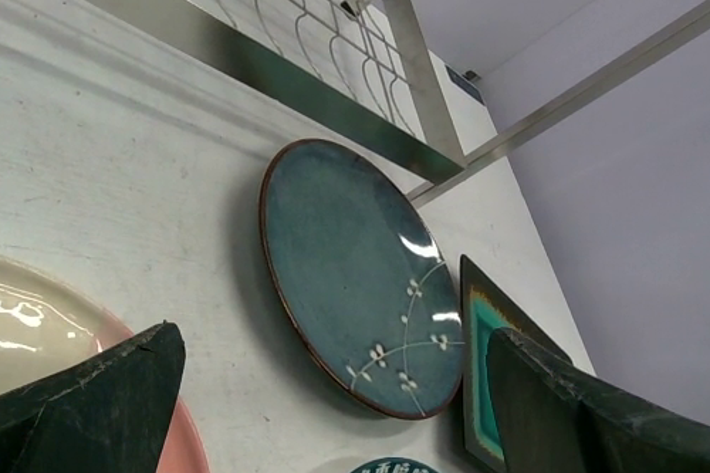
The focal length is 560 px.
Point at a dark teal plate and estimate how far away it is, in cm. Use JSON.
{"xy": [357, 266], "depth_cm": 41.2}
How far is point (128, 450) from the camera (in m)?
0.116
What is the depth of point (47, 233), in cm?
25.3
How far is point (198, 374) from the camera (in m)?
0.282
